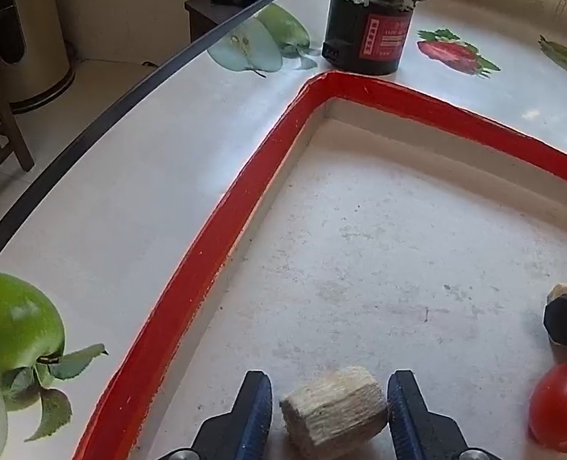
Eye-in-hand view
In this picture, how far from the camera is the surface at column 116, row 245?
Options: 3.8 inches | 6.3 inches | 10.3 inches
6.3 inches
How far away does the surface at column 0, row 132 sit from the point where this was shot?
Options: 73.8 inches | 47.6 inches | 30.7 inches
47.6 inches
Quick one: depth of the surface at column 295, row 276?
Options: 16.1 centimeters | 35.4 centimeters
16.1 centimeters
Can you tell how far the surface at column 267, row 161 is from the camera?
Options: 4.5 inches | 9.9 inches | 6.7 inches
6.7 inches
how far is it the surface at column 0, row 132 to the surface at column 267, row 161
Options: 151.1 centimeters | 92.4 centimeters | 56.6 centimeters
151.1 centimeters
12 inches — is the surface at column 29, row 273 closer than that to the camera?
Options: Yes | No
Yes
